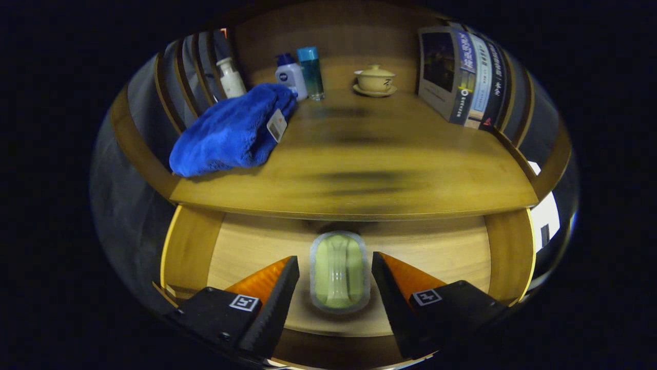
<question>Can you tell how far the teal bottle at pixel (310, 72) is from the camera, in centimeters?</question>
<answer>23.9 centimeters</answer>
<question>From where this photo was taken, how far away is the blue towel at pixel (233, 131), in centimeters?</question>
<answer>14.0 centimeters</answer>
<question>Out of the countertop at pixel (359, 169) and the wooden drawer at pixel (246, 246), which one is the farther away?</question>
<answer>the wooden drawer</answer>
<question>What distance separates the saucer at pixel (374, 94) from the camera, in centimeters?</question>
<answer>26.9 centimeters</answer>
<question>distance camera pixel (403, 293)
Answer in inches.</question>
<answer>2.9 inches</answer>
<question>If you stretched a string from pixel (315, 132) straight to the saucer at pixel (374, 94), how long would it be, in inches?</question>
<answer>6.9 inches</answer>
